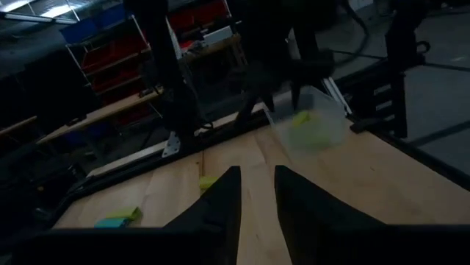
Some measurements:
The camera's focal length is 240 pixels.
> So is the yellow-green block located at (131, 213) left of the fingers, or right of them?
left
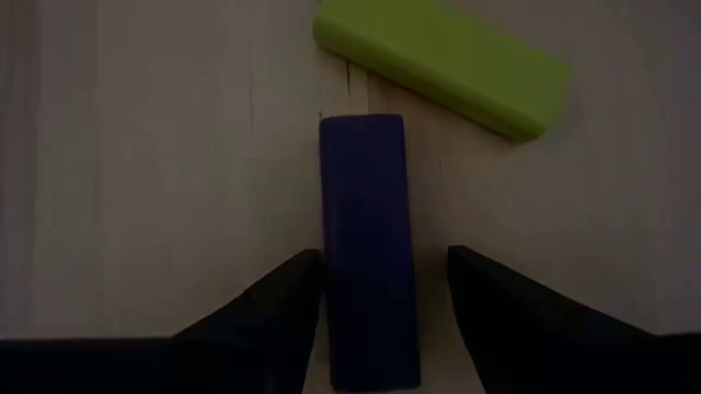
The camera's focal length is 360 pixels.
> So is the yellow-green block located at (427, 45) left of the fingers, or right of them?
right
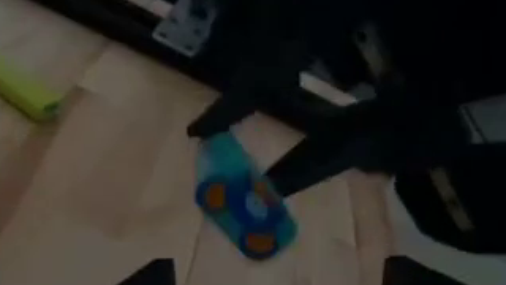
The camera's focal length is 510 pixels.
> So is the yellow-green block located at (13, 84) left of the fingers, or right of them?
left
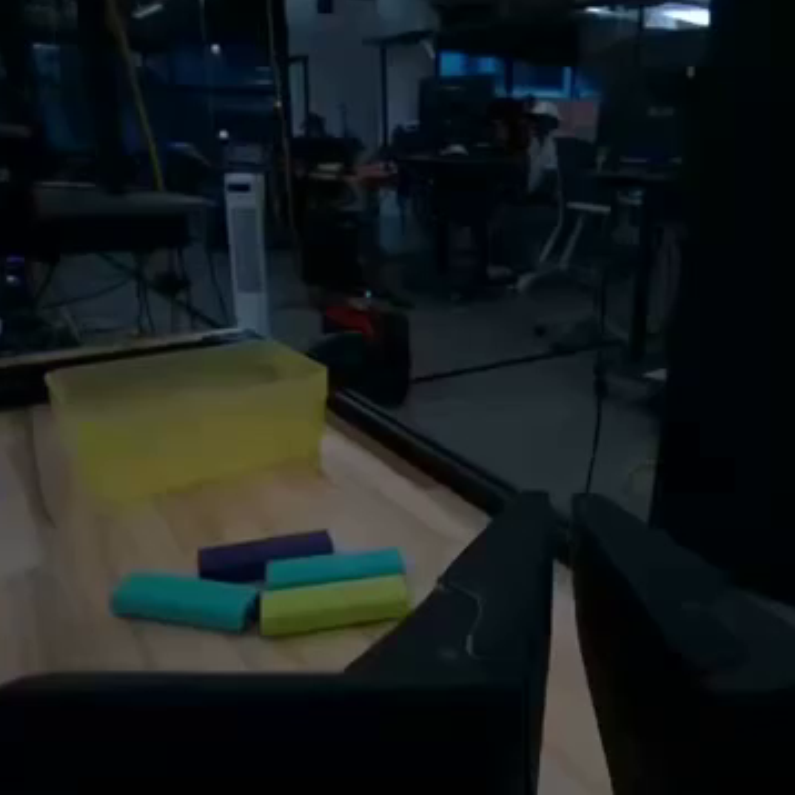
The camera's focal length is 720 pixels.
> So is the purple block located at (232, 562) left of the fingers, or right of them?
left
